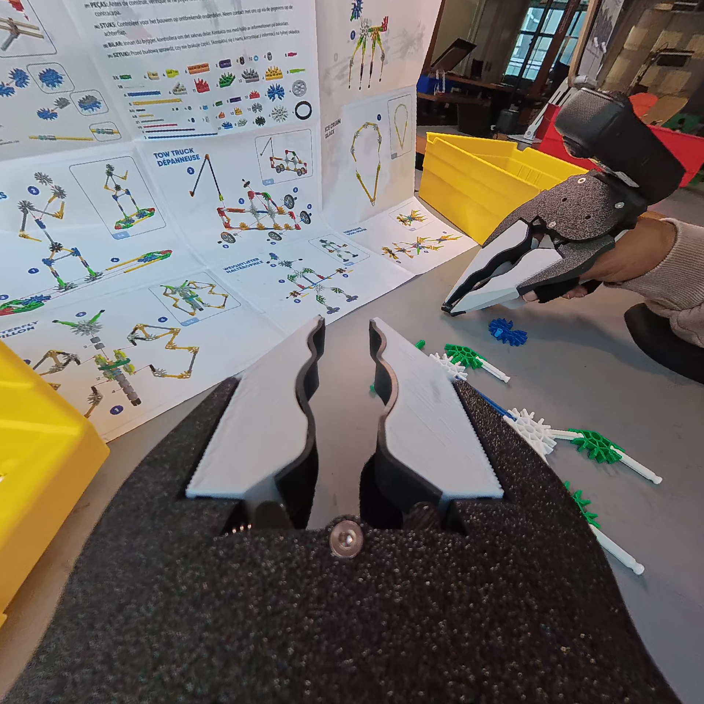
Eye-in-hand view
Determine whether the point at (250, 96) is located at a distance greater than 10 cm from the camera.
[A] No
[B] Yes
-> [B]
